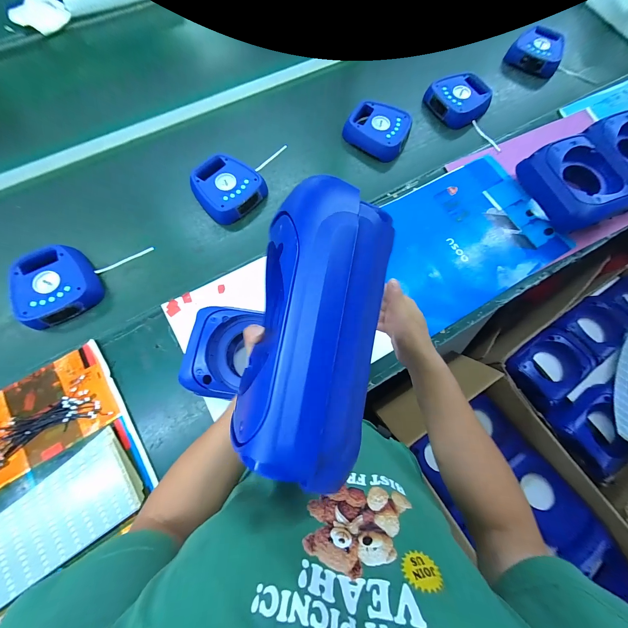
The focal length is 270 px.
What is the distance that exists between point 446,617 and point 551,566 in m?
0.138

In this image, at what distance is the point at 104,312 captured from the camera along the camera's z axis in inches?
25.03

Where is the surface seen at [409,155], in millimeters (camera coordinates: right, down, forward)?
(270, -447, 759)

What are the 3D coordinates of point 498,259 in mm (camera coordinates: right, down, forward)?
(446, -132, 653)

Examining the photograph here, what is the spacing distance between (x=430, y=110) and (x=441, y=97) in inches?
1.64

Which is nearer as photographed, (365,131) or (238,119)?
(365,131)

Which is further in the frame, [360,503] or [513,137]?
[513,137]

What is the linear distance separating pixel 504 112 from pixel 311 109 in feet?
1.907

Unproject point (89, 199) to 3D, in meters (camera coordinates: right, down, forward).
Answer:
(-0.639, -0.326, 0.769)

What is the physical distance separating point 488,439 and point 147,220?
1.055m

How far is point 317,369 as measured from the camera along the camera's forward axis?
0.612 ft

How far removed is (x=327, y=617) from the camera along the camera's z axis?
0.158 m

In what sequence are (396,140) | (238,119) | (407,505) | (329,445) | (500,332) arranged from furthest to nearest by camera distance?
(500,332) > (238,119) > (396,140) > (407,505) > (329,445)

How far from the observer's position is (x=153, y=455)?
0.520m

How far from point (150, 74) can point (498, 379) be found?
5.149 ft

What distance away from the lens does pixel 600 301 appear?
86.7cm

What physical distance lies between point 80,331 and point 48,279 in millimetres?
130

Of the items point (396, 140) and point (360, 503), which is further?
point (396, 140)

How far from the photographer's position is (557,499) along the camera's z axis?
0.772 m

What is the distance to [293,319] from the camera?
0.191m

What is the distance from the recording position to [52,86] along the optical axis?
2.699 feet

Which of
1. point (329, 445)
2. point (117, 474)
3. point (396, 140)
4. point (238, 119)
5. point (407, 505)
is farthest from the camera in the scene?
point (238, 119)

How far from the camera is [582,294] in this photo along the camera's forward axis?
0.848m
